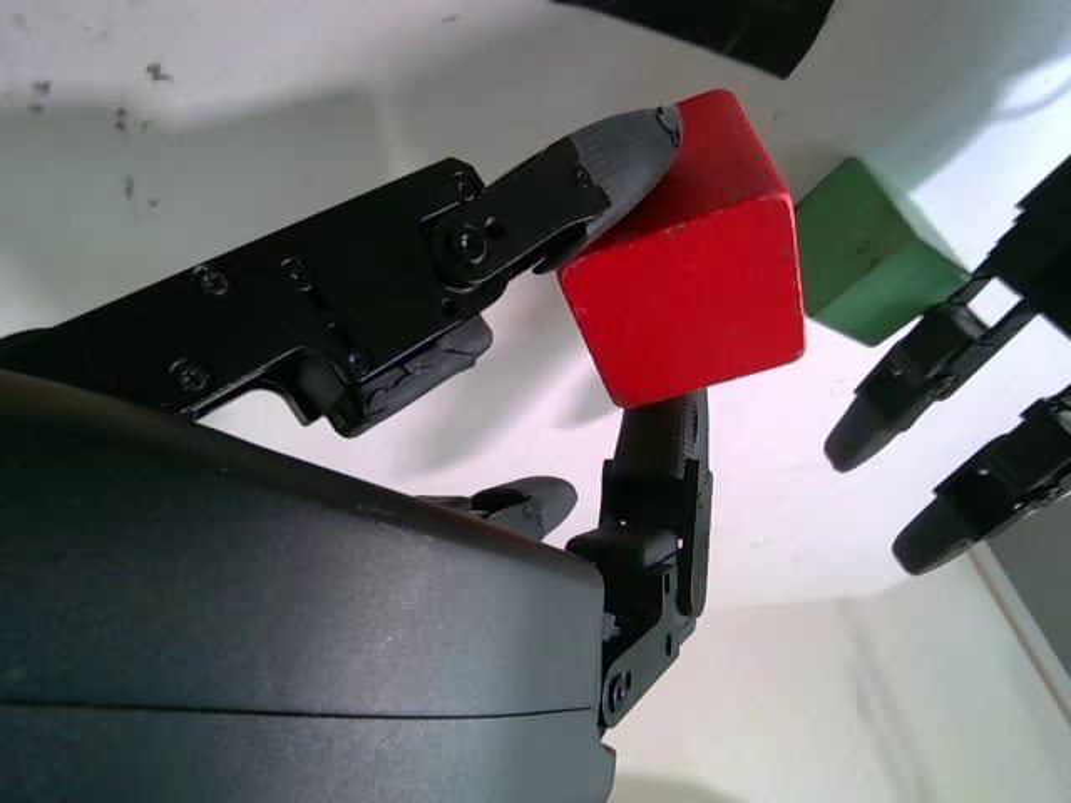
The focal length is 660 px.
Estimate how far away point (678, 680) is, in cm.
72.2
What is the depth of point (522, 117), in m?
0.205
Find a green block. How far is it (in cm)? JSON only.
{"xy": [872, 275], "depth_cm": 23.0}
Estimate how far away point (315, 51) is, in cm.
17.7
